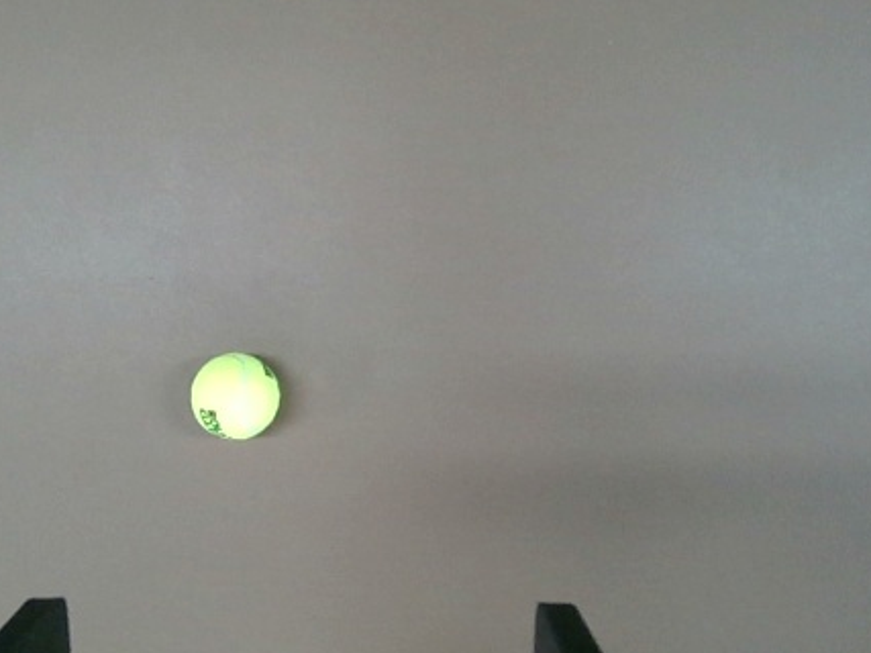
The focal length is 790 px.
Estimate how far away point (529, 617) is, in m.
0.66
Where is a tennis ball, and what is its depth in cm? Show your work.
Position in the image: (233, 392)
Endpoints: (192, 396), (278, 396)
Apparent span = 278 - 192 = 86 px
Actual span: about 6.4 cm
Depth = focal length * actual span / apparent span = 790 * 6.4 / 86 = 58.8 cm
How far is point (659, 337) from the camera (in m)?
0.64
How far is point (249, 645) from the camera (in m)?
0.67
